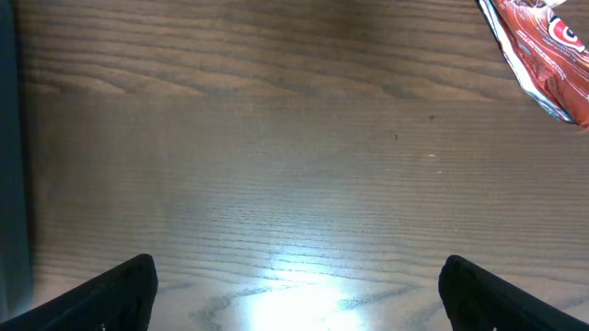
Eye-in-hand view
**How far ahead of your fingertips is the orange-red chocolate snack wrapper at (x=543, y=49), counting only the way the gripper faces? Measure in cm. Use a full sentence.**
The remaining forward travel before the fingers are even with the orange-red chocolate snack wrapper at (x=543, y=49) is 22.1 centimetres.

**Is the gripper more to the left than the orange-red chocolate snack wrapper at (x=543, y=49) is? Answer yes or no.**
yes

